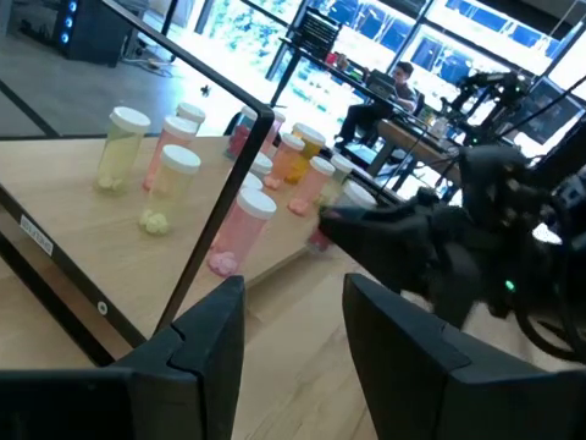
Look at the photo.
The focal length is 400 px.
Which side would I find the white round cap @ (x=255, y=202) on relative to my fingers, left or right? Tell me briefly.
Left, as far as I can tell.
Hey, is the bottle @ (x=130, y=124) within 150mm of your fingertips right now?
No.
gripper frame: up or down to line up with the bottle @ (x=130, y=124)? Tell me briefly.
The gripper should go up.
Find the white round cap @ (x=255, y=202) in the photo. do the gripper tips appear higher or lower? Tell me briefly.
The gripper tips are lower in the photo.
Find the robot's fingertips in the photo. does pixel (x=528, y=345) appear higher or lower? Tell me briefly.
In the photo, pixel (x=528, y=345) appears lower than the robot's fingertips.
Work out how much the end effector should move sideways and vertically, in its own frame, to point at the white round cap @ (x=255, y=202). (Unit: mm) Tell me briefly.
Go 12mm left and 21mm down.
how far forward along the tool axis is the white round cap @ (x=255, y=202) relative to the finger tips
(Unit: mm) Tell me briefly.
157mm from the fingertips.
